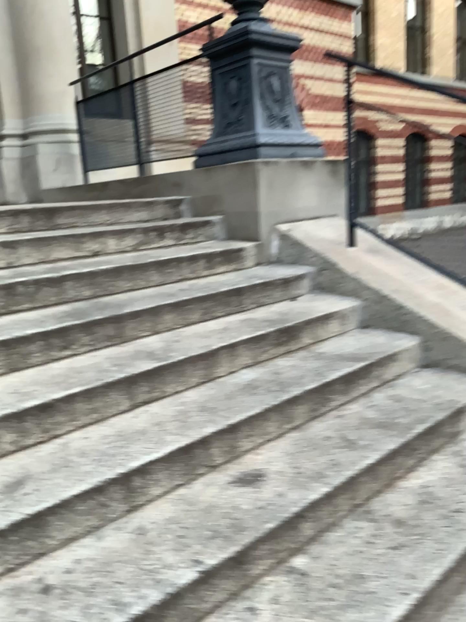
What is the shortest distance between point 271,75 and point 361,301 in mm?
1616

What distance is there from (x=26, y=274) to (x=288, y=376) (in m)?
1.20

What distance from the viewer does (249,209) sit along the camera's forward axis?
3012 mm

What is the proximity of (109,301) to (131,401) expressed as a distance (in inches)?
21.6

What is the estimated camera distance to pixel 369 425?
1929 mm

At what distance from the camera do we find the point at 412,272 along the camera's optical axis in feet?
9.19

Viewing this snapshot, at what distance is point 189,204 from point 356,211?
3.48ft

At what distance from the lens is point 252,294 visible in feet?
8.58

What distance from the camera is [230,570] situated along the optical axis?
51.8 inches

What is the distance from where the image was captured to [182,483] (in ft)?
5.16

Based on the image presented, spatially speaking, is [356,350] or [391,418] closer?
[391,418]

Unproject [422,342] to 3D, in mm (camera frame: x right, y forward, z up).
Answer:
(898, 2445, -181)

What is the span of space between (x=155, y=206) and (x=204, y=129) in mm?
990

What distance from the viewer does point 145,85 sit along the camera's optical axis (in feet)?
14.3

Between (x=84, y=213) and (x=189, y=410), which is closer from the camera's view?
(x=189, y=410)

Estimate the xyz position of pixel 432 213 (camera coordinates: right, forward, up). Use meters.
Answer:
(1.00, 2.60, 0.45)

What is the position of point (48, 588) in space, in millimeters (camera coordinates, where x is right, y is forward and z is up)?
(-426, 1204, -658)

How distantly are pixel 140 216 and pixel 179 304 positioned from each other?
84cm

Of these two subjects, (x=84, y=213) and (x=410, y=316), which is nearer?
(x=410, y=316)

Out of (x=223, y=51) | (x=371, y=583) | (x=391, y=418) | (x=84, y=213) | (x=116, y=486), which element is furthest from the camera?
(x=223, y=51)

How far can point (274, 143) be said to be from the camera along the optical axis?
10.5 ft

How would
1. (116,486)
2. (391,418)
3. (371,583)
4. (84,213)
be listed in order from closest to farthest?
(371,583) → (116,486) → (391,418) → (84,213)

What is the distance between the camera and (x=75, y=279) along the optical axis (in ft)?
7.67
